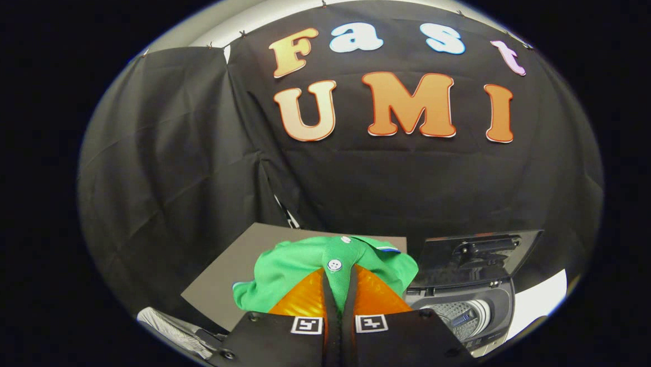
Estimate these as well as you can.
Q: Quick one: depth of the brown board located at 230,271? Use cm. No need to be exact.
A: approx. 35 centimetres
Q: Say the depth of the surface at 215,244. Use cm. No need to be exact.
A: approx. 68 centimetres
Q: Which one is deeper in the image, the surface at 403,118 or the surface at 270,202?
A: the surface at 270,202
Q: Checking: how far is the surface at 371,174 from my camera right now? Use cm. No need to be exact.
A: approx. 85 centimetres
Q: At what distance from the camera does the surface at 368,78 appear? Use cm. No need to be exact.
A: approx. 63 centimetres
Q: For this image, determine the depth of the surface at 352,122. Use cm. No need to be exact.
A: approx. 76 centimetres
Q: Depth reading at the surface at 385,66? Use cm. No need to be exact.
A: approx. 58 centimetres
